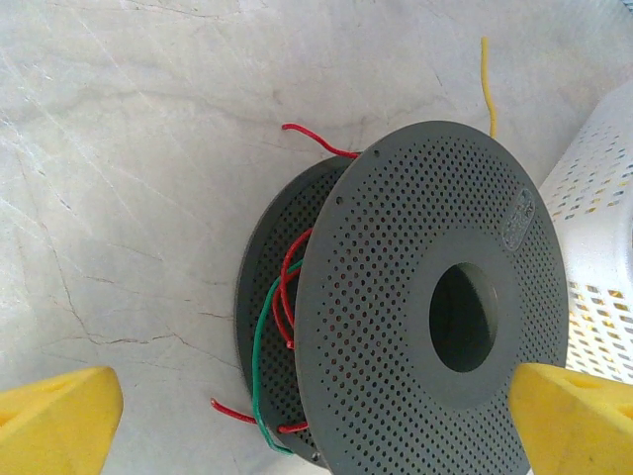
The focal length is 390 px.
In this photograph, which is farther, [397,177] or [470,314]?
[470,314]

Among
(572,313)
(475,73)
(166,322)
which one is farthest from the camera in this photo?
(475,73)

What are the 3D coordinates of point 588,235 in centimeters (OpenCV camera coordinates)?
(17.1, -0.2, 23.6)

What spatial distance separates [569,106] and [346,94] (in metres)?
0.288

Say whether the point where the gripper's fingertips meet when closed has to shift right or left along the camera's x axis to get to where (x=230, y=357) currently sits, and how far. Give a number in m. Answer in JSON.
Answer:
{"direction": "left", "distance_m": 0.042}

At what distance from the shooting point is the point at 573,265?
0.249 m

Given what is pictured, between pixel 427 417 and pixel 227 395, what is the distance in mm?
98

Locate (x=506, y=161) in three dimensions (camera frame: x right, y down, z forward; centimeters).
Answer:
(11.1, -4.4, 21.9)

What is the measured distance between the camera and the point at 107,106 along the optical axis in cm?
17.7

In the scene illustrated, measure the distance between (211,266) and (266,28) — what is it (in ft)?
0.457

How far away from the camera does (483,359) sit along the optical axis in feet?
0.664

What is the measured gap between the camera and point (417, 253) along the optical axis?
177mm

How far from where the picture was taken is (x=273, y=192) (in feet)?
0.716

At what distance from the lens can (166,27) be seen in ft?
0.632

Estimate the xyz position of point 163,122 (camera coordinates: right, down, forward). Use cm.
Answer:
(-7.2, -5.7, 19.0)

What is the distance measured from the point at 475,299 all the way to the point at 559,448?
146mm

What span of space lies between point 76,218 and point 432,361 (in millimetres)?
172

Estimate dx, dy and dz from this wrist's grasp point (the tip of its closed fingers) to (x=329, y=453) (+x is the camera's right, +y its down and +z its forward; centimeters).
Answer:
(0.6, 4.6, 5.3)

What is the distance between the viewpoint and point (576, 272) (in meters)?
0.248

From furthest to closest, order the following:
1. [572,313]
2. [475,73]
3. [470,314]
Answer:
[475,73] → [572,313] → [470,314]

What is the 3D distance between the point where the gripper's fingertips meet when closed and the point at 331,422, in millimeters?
65

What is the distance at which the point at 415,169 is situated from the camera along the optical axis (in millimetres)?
180

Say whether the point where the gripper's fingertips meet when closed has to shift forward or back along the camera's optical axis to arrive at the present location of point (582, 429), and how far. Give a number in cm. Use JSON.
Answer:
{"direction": "back", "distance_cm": 2.2}

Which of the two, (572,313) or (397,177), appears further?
(572,313)

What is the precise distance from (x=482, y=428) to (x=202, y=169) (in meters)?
0.193

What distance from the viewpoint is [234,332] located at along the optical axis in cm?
20.1

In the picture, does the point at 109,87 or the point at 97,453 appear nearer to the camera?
the point at 97,453
